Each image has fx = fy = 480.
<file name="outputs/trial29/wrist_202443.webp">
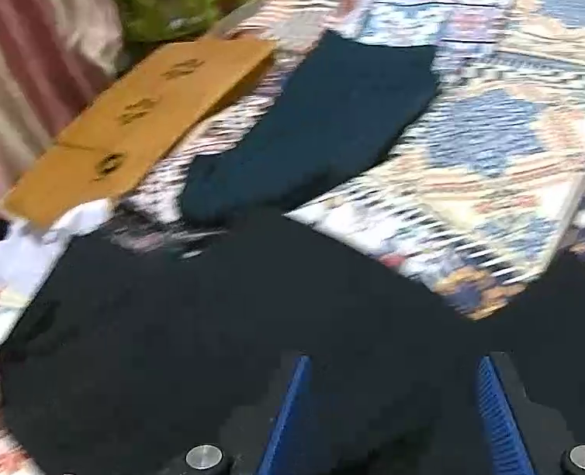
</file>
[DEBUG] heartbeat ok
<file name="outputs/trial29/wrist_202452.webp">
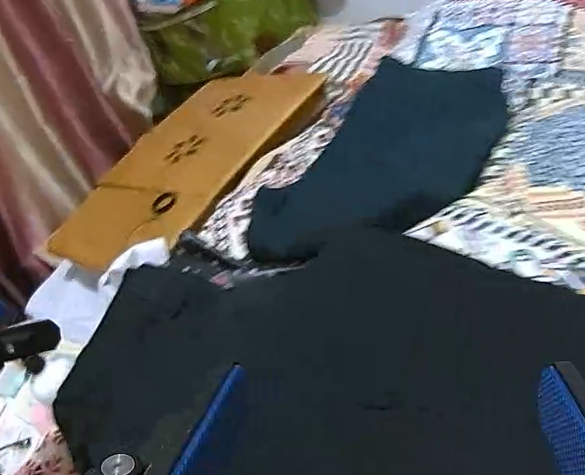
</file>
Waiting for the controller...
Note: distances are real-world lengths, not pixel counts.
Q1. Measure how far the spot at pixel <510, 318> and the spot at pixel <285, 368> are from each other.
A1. Roughly 12.8 centimeters.

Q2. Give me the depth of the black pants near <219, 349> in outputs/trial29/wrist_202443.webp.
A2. I'd say 27.5 centimeters.

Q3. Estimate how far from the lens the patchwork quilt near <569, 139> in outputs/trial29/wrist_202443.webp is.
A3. 35.4 centimeters from the camera.

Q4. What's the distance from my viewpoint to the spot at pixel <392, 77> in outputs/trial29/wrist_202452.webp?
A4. I'd say 60.6 centimeters.

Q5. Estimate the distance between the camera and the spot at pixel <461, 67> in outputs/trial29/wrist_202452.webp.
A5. Around 62.2 centimeters.

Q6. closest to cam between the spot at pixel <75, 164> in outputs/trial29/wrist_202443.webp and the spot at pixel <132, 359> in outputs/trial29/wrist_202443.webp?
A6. The spot at pixel <132, 359> in outputs/trial29/wrist_202443.webp, I think.

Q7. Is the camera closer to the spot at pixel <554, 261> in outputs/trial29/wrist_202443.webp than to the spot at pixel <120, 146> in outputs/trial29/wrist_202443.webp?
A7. yes

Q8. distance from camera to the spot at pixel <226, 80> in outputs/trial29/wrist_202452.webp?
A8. The spot at pixel <226, 80> in outputs/trial29/wrist_202452.webp sits about 101.1 centimeters away.

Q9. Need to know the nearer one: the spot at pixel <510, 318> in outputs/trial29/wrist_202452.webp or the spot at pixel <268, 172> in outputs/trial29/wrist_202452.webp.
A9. I'd say the spot at pixel <510, 318> in outputs/trial29/wrist_202452.webp.

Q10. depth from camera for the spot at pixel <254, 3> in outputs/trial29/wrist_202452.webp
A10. Around 149.1 centimeters.

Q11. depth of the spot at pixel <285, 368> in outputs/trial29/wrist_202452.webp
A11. 26.6 centimeters from the camera.

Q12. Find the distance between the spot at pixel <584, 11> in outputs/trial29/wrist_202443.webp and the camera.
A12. That's 53.4 centimeters.

